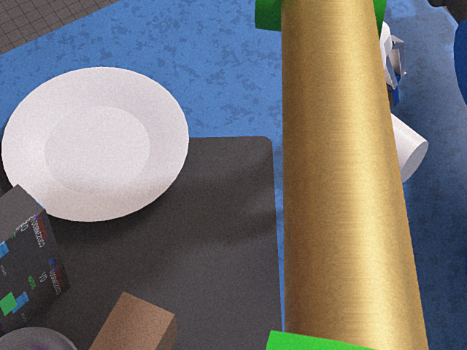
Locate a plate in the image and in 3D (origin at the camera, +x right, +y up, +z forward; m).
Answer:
(95, 144), at (-0.159, 0.036, 1.164)

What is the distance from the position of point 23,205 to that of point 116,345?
0.16m

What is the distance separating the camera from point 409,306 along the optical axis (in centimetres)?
46.0

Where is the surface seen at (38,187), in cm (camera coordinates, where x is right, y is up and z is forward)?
(-21.8, -1.3, 112.3)

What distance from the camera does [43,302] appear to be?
1.04 meters

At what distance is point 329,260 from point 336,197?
1.73 inches

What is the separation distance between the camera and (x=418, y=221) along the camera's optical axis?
43.78 inches

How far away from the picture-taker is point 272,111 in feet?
3.91

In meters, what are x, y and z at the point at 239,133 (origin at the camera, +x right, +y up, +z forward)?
(0.007, 0.049, 1.177)

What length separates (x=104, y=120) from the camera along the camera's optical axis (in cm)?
118.2

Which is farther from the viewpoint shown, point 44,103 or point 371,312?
point 44,103

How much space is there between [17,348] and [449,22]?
66.0 cm

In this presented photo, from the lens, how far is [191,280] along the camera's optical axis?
3.526 feet

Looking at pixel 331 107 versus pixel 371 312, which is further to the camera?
pixel 331 107

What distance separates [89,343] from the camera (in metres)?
1.04

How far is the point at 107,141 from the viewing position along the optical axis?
116.6 centimetres

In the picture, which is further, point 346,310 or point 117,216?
point 117,216

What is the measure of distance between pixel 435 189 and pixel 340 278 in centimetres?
69.5
